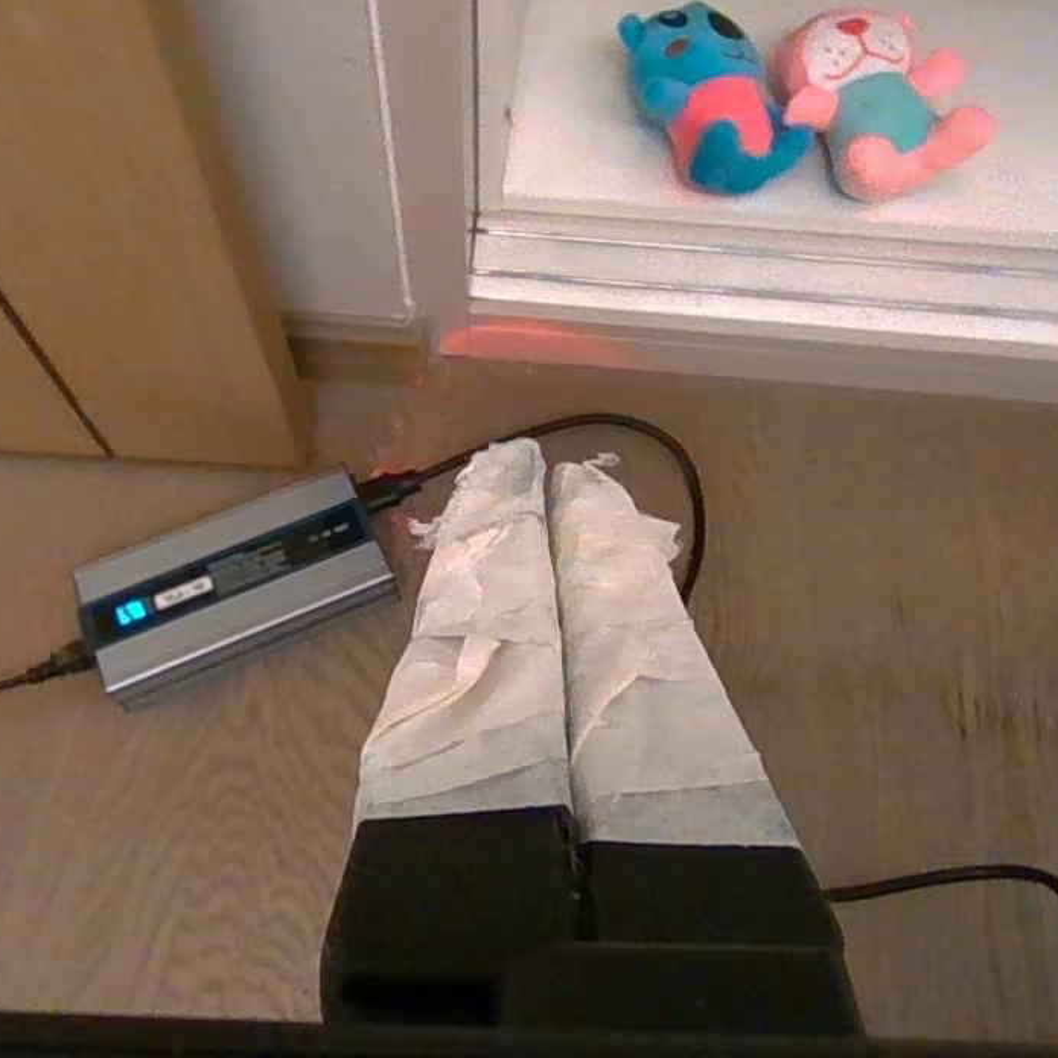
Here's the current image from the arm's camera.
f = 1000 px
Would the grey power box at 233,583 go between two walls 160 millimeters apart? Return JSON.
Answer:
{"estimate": true}
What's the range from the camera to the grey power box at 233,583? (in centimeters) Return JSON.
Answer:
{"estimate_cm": 72.7}
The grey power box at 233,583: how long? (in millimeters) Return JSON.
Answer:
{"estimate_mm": 218}
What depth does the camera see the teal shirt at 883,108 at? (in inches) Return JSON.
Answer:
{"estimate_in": 30.2}
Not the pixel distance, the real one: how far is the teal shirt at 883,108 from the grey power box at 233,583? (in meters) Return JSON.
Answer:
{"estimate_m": 0.617}
